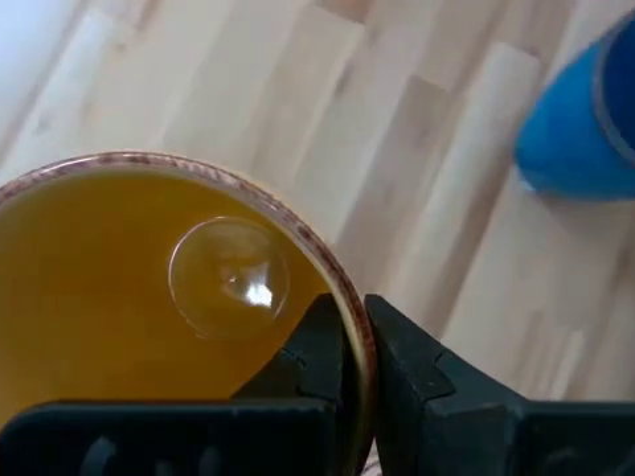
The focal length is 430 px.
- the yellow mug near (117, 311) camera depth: 129 mm
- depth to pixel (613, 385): 279 mm
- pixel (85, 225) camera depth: 110 mm
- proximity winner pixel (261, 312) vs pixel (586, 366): Pixel (261, 312)
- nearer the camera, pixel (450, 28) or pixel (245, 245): Pixel (245, 245)
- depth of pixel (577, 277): 285 mm
